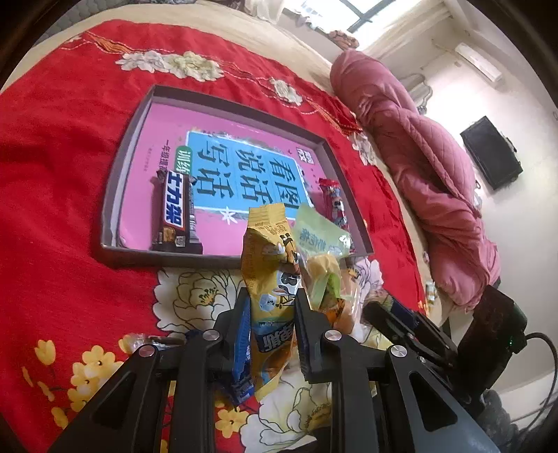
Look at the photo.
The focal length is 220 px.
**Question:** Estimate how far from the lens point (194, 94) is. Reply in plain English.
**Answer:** It's about 22.4 cm away.

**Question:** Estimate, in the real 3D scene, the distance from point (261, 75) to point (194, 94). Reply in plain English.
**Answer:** It comes to 26.0 cm.

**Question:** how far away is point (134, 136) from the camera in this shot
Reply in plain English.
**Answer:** I'd say 17.0 cm.

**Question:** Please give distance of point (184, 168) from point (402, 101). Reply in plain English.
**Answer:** 86.8 cm

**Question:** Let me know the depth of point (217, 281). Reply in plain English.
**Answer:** Close to 17.2 cm.

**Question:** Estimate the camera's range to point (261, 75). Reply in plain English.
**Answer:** It's 39.1 cm away.

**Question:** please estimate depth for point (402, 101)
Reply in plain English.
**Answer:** That's 61.1 cm.

